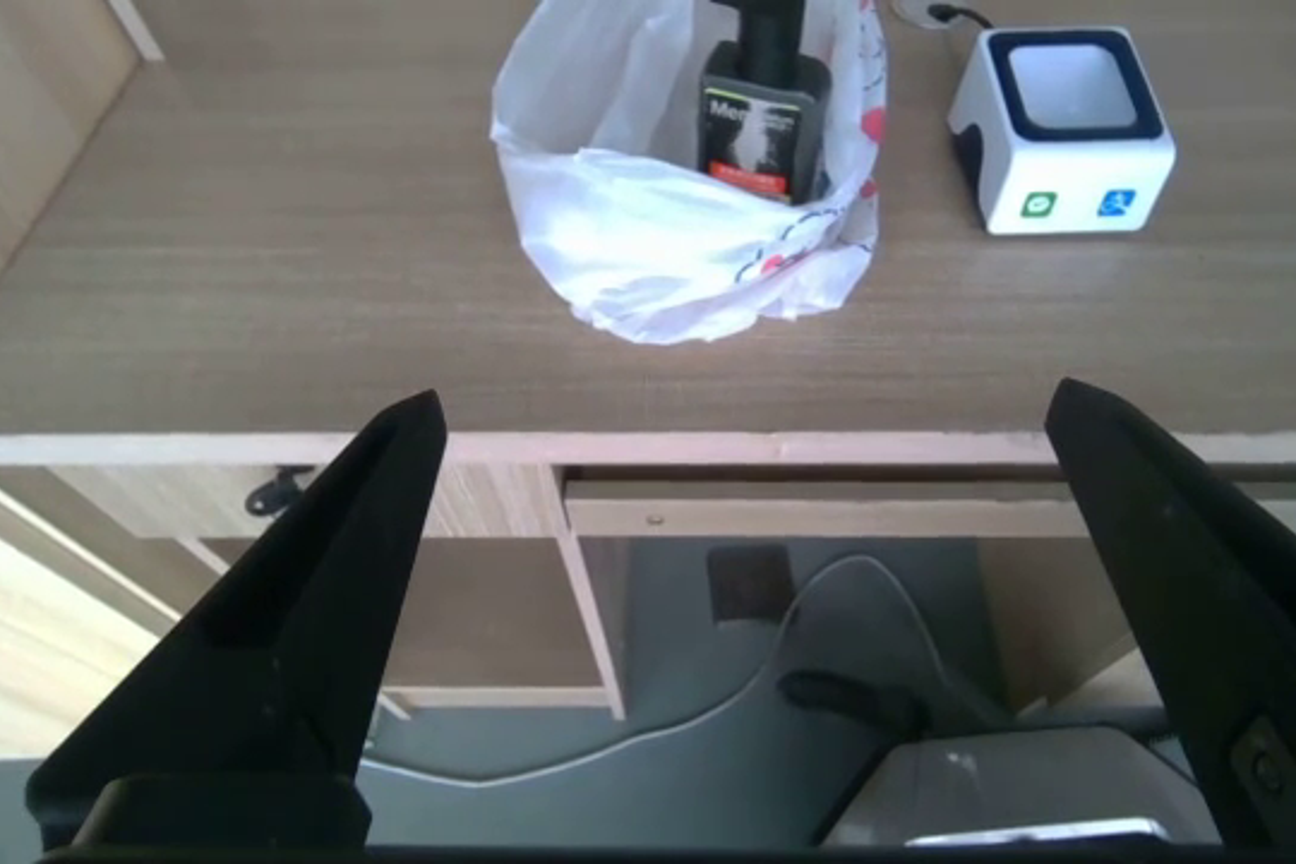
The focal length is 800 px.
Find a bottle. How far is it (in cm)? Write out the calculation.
Position in the image: (762, 82)
Opposite edges: (701, 96), (827, 104)
Size in the image = √((827 - 701)² + (104 - 96)²) = 126 px
Physical size ≈ 6.4 cm
Distance from the camera = focal length × physical size / size in the image = 800 × 6.4 / 126 = 40.6 cm
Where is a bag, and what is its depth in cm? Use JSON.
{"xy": [678, 255], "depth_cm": 38.9}
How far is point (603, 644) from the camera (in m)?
0.774
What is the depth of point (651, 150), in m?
0.495
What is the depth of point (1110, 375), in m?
0.422
